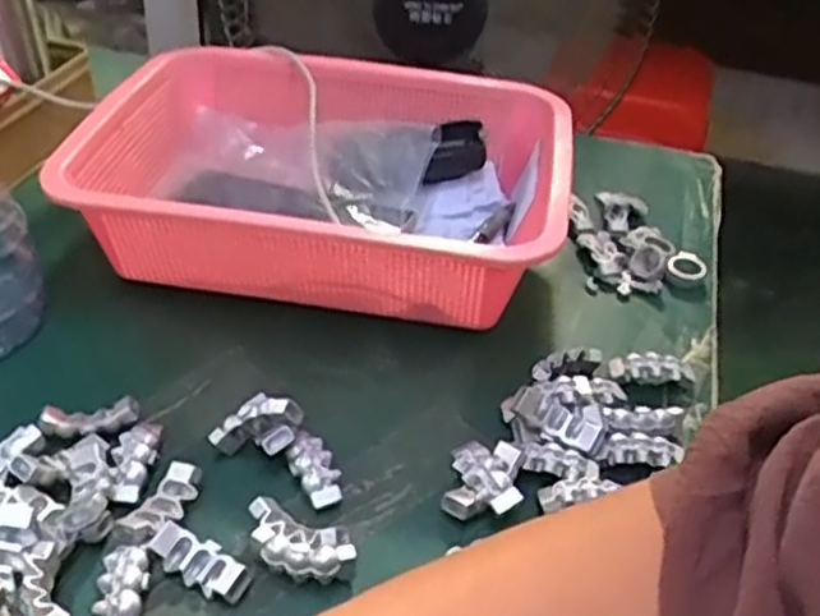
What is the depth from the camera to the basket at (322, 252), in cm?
56.3
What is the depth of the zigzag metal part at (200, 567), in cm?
37.8
